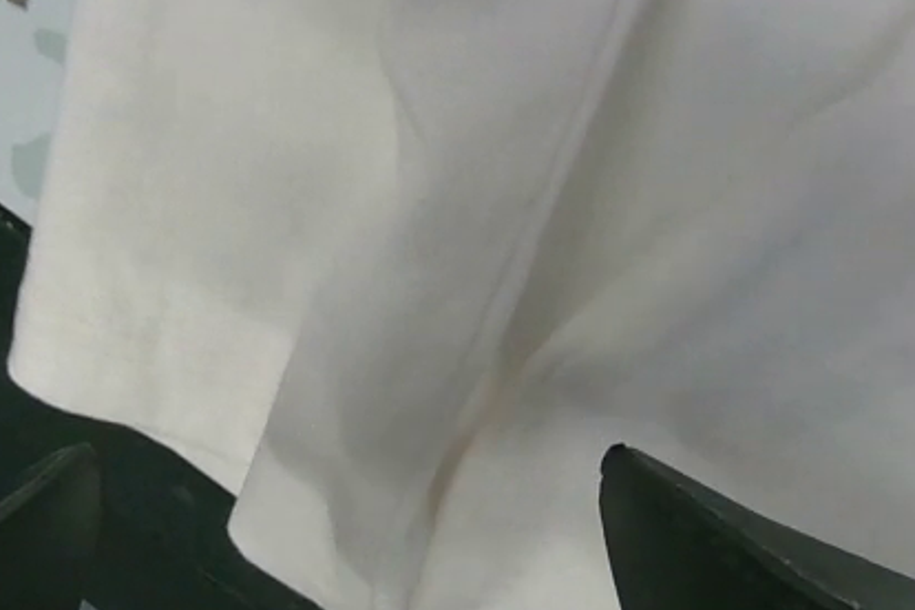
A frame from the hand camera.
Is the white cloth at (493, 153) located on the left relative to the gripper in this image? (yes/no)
No.
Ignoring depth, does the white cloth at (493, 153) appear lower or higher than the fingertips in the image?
In the image, the white cloth at (493, 153) appears higher than the fingertips.
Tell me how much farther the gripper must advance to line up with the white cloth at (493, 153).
Around 0.043 metres forward.
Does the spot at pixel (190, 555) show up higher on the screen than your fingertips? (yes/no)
No.
